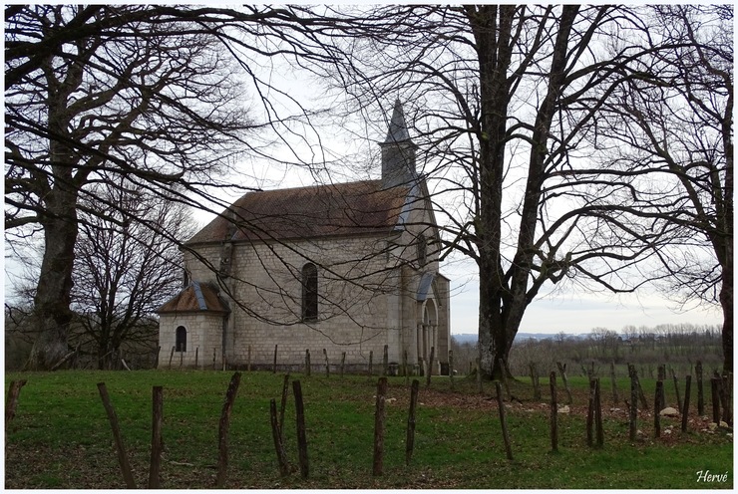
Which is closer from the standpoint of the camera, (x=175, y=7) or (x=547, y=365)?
(x=175, y=7)

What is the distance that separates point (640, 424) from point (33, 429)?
1042cm

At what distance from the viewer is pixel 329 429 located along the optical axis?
11.6 m

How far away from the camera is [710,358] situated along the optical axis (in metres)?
38.6

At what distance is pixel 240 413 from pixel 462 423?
4150mm

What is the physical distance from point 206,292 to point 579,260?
18.1 metres

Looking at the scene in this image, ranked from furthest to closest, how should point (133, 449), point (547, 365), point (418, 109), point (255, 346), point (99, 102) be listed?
point (547, 365) → point (255, 346) → point (418, 109) → point (99, 102) → point (133, 449)

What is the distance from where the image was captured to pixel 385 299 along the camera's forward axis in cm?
2752

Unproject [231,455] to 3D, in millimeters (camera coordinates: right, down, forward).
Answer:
(-1915, 2918, 9438)

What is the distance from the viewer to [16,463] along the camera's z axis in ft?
27.4

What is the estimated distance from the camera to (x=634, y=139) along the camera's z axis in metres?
14.5

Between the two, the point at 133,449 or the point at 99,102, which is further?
the point at 99,102

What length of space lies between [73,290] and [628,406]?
970 inches

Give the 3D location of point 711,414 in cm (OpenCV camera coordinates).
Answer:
(745, 366, 1470)

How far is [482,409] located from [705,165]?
276 inches

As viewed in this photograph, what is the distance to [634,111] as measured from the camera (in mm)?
12383

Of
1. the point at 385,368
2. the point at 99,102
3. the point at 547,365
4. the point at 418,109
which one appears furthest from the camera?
the point at 547,365

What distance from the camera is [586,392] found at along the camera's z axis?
19.4 metres

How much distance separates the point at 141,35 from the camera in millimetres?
6102

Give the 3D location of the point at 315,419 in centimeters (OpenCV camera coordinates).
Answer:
(-98, 319, 1246)

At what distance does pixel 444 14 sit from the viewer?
22.5 ft

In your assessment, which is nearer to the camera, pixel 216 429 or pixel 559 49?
pixel 216 429

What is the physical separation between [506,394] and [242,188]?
11.5 meters
